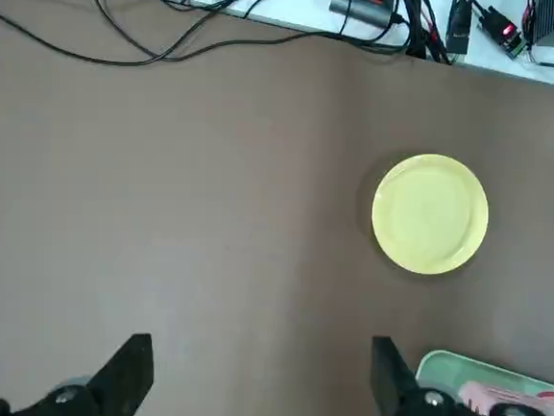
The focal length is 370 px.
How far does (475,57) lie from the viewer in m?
0.610

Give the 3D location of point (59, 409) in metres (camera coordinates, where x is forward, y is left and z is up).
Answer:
(0.091, 0.054, -0.050)

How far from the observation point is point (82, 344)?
1.843 ft

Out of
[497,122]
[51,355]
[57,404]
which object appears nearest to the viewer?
[57,404]

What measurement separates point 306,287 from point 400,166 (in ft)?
0.780

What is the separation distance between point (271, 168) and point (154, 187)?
0.182m

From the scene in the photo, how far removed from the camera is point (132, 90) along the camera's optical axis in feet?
1.900

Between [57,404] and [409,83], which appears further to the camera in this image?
[409,83]

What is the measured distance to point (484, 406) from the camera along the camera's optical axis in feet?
1.331

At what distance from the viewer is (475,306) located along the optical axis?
0.586 metres

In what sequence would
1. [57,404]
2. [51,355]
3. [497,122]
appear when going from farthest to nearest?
[497,122], [51,355], [57,404]

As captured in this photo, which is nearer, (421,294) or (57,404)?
(57,404)

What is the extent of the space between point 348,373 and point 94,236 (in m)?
0.446

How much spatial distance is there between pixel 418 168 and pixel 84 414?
0.574 m

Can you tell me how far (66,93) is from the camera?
1.888 ft

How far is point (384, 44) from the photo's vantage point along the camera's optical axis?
0.595m

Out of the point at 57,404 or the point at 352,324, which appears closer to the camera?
the point at 57,404

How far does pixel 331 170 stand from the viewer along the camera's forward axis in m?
0.587

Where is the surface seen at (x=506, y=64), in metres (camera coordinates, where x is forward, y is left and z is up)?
(0.612, -0.380, 0.237)

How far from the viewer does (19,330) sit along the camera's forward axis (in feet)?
1.835

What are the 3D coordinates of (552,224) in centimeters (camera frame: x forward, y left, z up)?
(59.5, -45.1, -2.7)

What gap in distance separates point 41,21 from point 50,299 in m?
0.422

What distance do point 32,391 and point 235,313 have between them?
32.7cm
